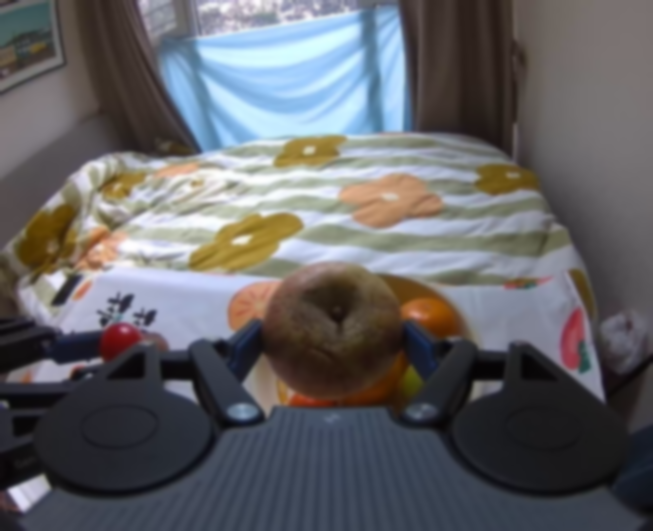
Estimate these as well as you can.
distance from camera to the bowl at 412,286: 29.2 centimetres
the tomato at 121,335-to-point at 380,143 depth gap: 93.8 centimetres
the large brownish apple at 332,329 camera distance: 11.4 centimetres
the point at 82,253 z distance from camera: 80.2 centimetres
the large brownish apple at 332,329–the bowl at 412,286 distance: 19.6 centimetres
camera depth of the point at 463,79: 108.3 centimetres
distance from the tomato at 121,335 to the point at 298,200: 74.3 centimetres
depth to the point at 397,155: 99.7 centimetres
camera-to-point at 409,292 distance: 29.3 centimetres
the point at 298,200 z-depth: 85.7 centimetres
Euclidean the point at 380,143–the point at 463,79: 52.2 centimetres
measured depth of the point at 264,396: 21.4 centimetres
